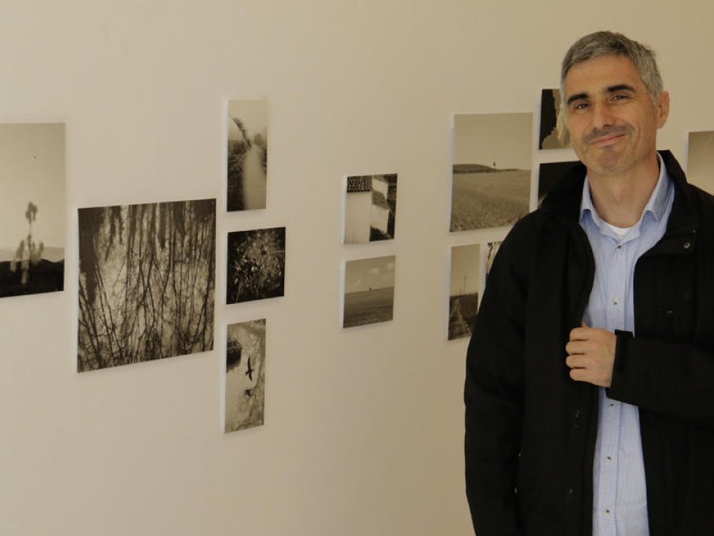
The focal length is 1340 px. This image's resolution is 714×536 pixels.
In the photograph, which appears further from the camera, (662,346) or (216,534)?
(216,534)

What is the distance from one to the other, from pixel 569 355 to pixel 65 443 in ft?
3.30

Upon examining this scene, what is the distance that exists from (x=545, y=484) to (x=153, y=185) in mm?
977

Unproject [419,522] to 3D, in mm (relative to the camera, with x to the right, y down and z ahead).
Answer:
(160, 653, 3439)

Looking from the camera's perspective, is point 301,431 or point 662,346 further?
point 301,431

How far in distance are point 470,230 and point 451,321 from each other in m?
0.23

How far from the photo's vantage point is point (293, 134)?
2.94 meters

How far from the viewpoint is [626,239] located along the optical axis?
2590mm

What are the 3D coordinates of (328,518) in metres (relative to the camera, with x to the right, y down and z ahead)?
(-0.07, 0.60, 3.21)

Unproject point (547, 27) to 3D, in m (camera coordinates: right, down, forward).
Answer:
(0.49, -0.62, 3.47)

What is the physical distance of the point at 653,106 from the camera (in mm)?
2582

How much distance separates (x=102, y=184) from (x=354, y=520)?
1.14 m

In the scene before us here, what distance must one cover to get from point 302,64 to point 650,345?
0.99 metres

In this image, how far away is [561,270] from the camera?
260 centimetres

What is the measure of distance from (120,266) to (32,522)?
20.9 inches

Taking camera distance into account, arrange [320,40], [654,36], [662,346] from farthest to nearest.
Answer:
[654,36] → [320,40] → [662,346]

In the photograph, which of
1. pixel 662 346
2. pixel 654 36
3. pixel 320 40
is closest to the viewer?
pixel 662 346

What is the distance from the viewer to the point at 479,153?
335 cm

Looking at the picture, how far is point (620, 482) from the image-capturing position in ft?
8.38

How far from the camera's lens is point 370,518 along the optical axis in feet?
10.9

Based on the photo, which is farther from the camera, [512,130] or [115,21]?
[512,130]

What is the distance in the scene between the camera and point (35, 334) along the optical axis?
8.41 ft

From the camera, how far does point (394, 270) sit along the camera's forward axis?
3224 mm
